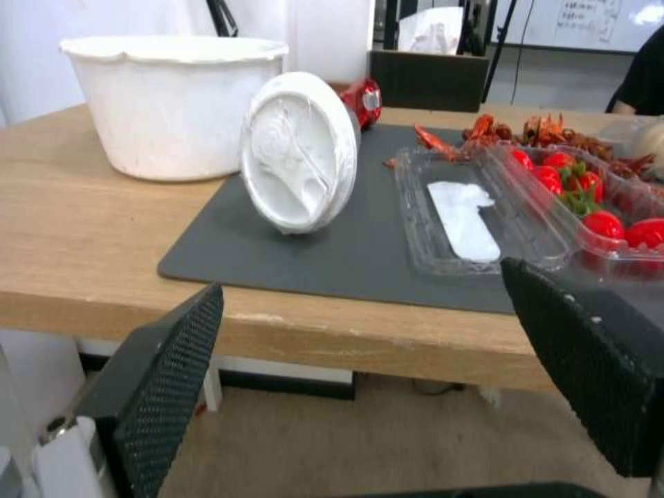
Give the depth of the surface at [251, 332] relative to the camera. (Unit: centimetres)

around 20.6 centimetres

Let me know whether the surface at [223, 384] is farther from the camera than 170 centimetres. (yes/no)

no

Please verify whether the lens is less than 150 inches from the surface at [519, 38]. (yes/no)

yes

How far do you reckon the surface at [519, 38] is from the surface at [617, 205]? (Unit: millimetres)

around 2418 millimetres

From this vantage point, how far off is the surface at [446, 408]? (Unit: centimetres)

around 108.8 centimetres

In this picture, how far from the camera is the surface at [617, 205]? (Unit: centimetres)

around 30.4 centimetres

